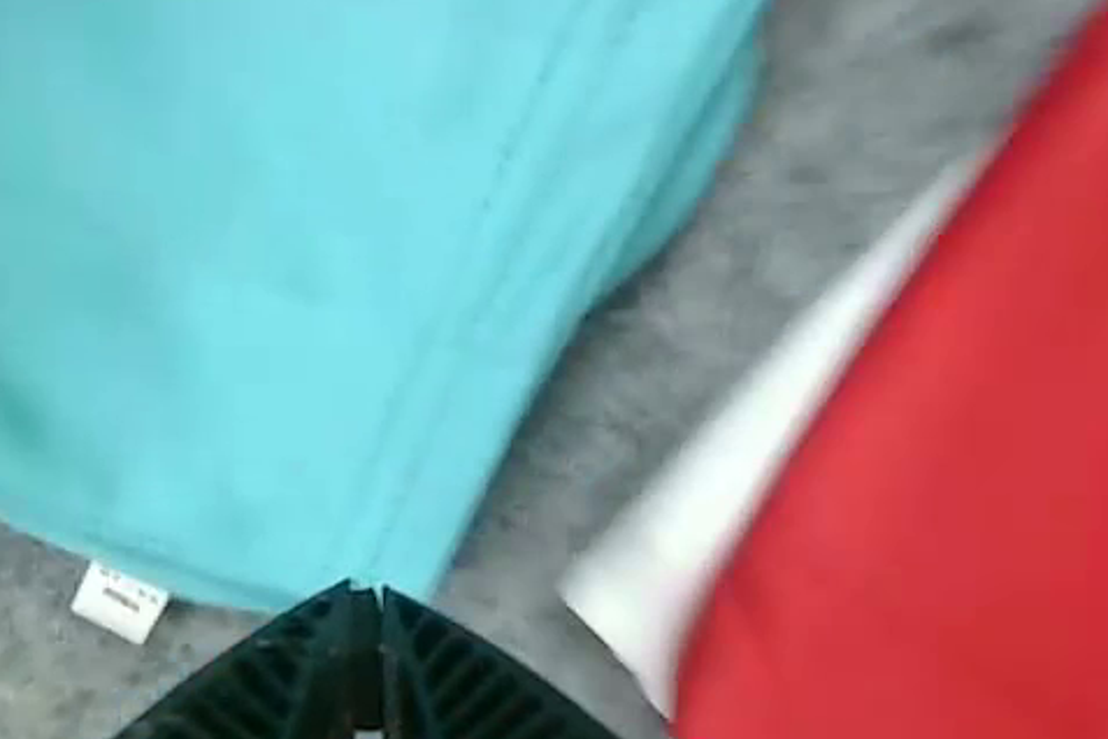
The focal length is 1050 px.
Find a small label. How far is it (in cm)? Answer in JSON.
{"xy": [121, 605], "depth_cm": 18.6}
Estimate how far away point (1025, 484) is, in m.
0.158
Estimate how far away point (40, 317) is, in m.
0.163
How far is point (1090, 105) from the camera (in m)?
0.148
